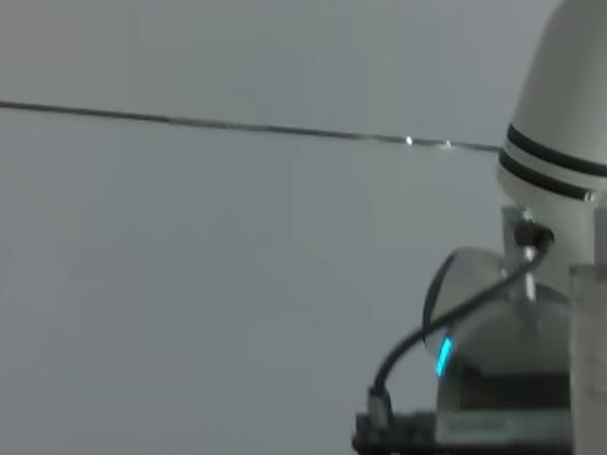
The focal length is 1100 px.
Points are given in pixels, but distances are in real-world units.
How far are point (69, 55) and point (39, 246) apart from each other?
0.462 feet

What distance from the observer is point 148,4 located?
773 mm

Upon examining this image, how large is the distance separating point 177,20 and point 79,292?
21.1 cm

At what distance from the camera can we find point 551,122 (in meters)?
0.452

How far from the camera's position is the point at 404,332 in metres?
0.847

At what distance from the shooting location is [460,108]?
81.2 cm

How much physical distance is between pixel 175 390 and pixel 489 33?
1.166 feet

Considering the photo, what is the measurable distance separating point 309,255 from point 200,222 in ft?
0.280

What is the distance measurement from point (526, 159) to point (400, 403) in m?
0.430

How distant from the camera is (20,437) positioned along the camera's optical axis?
2.744 ft

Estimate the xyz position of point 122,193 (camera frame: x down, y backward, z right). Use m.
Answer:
(-0.025, -0.804, -0.132)

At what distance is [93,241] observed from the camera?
0.809 metres

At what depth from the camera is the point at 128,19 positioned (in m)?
0.775

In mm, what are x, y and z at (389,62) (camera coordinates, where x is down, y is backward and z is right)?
(-120, -800, 63)

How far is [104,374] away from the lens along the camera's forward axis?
2.730 ft

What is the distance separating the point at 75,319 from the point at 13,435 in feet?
0.333

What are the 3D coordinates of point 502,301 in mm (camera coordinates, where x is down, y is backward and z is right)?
(31, -459, 83)

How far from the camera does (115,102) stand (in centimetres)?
78.8
